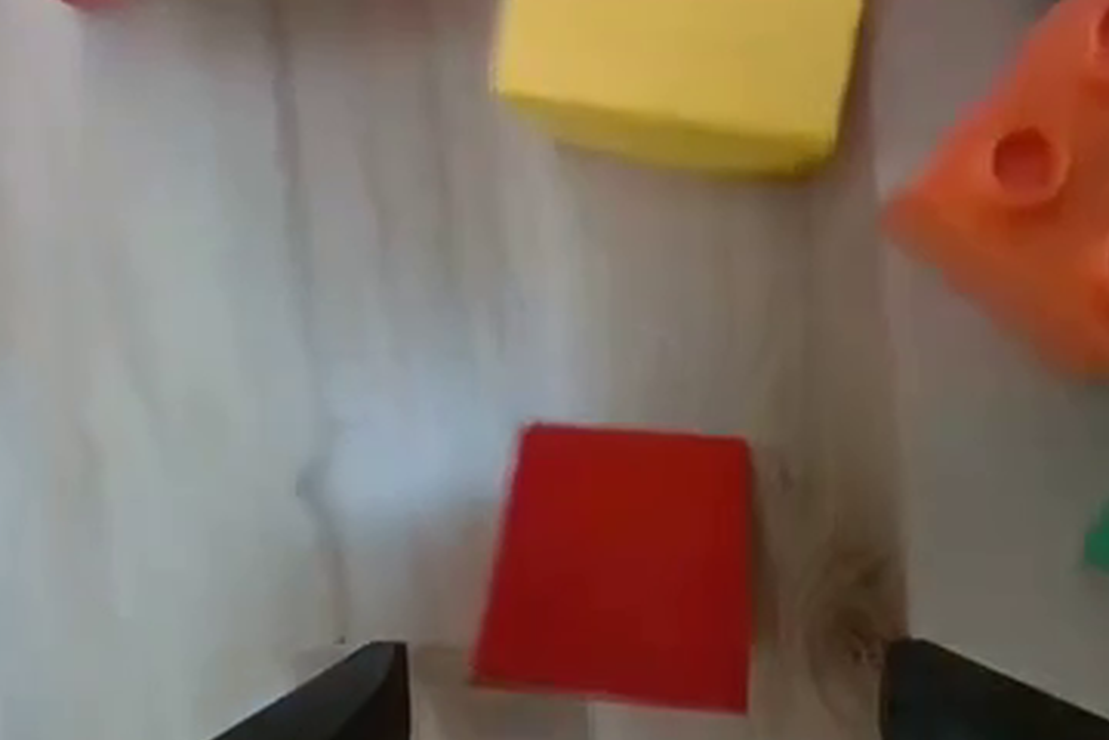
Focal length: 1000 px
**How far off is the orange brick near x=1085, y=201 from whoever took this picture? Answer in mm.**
105 millimetres

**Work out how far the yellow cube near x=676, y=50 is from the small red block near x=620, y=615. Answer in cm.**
6.1 centimetres

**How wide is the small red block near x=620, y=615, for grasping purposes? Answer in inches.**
1.1 inches

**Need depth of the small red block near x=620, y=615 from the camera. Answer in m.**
0.111 metres

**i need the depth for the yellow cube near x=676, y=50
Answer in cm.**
10.7 centimetres

